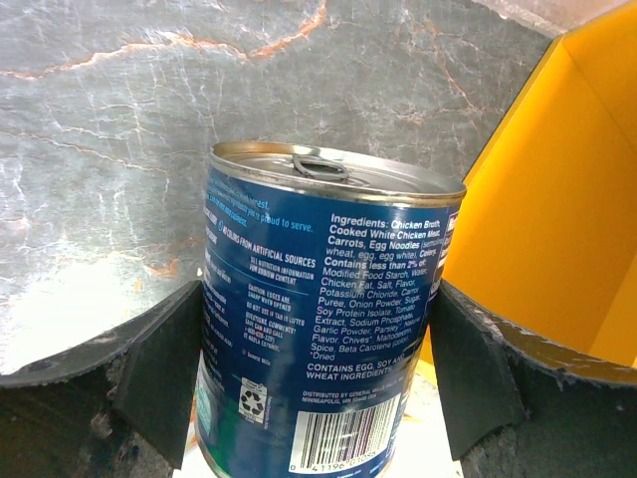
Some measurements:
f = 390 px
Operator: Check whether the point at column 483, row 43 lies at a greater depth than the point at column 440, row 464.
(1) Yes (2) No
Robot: 1
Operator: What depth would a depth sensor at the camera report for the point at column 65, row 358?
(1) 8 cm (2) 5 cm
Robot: 1
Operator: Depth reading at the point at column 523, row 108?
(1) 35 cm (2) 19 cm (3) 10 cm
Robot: 1
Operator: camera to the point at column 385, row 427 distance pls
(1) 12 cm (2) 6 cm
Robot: 1
